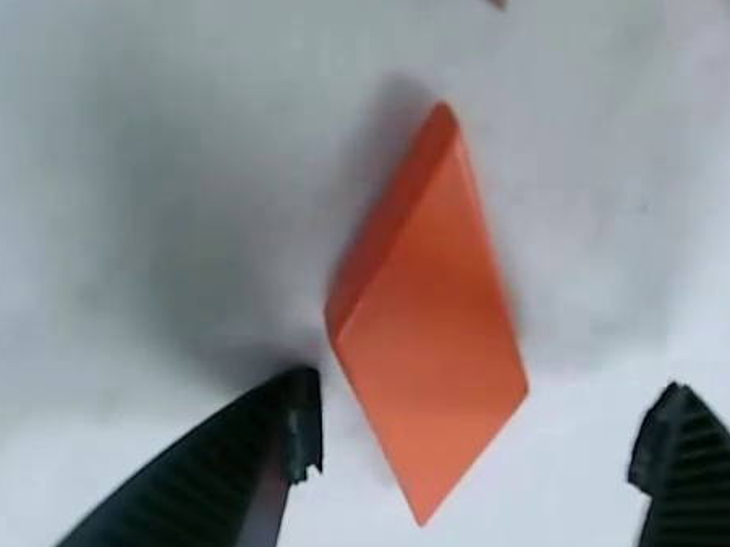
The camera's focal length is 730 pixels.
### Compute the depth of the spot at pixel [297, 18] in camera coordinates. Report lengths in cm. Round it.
~10 centimetres

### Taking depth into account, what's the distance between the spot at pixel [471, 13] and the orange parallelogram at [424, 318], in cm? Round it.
~5 centimetres

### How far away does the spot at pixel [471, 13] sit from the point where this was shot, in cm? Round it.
~10 centimetres

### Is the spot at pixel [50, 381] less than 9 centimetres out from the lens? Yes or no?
no

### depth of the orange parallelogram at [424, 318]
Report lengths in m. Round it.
~0.12 metres

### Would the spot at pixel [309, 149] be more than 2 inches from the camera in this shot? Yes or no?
yes

